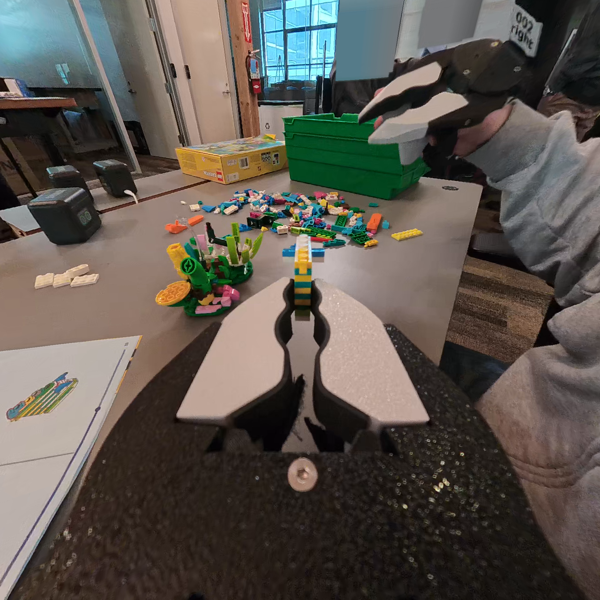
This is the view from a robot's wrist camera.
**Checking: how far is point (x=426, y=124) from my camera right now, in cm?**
24.4 cm or so.

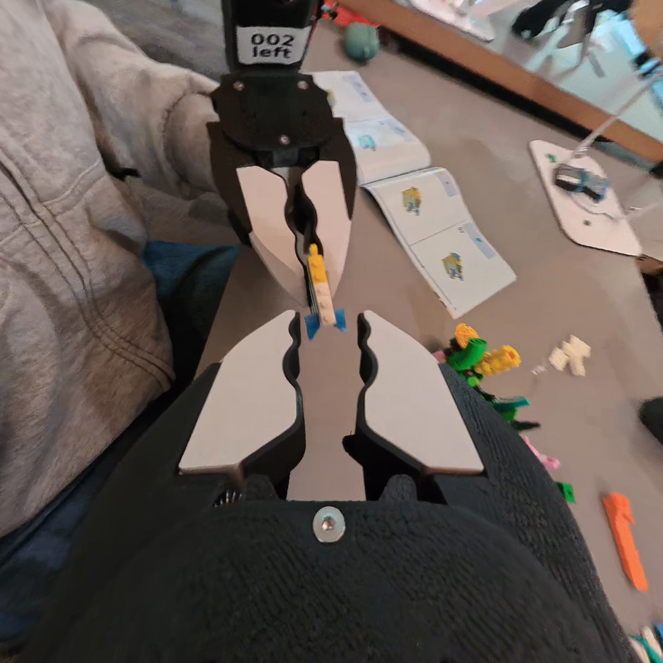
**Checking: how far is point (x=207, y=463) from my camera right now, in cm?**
6.4 cm or so.

